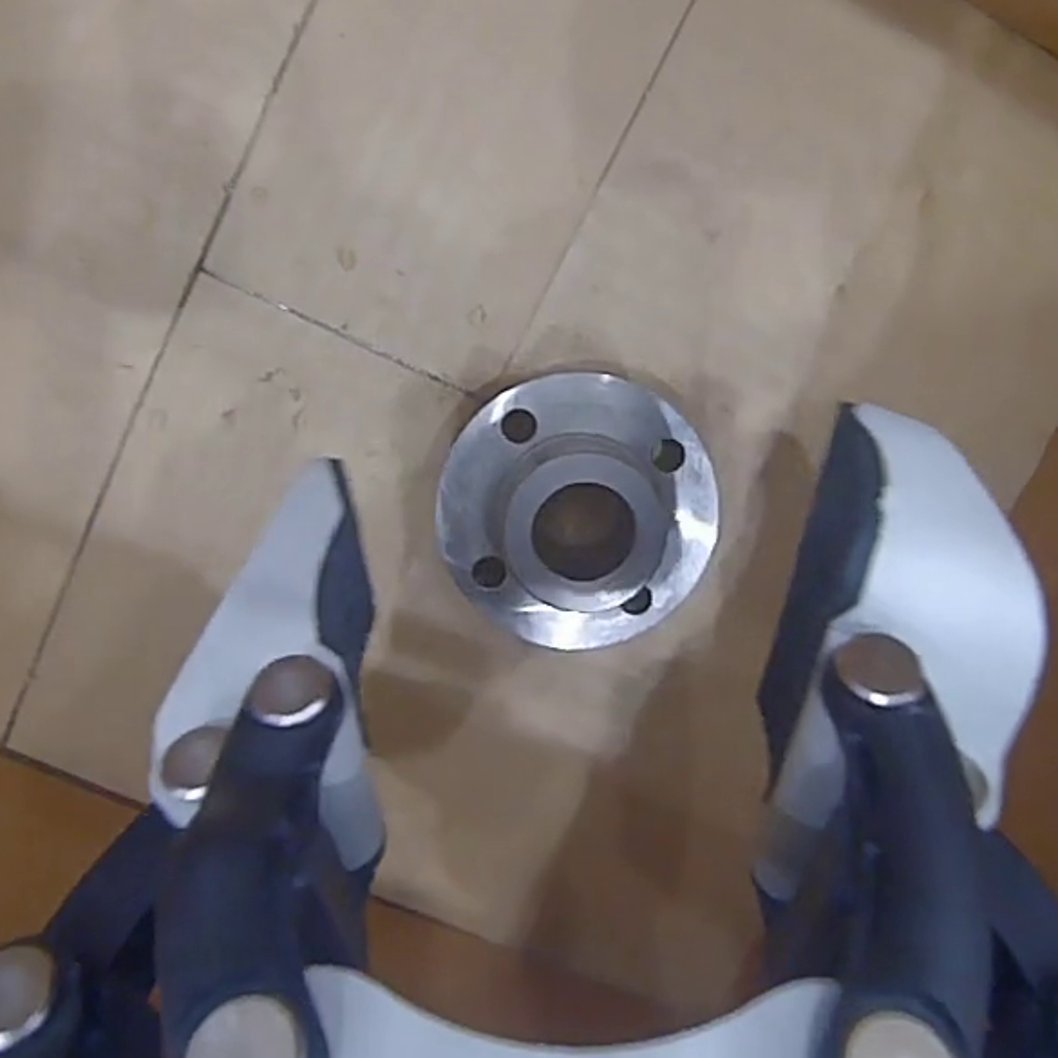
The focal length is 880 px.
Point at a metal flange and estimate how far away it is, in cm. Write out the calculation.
Position in the image: (579, 539)
Edges: (438, 520), (716, 501)
Size in the image = √((716 − 438)² + (520 − 501)²) = 279 px
Physical size ≈ 5.5 cm
Depth = focal length × physical size ÷ size in the image = 880 × 5.5 ÷ 279 = 17.3 cm
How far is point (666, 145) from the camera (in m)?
0.165
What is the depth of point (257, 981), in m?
0.062
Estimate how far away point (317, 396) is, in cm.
16.8
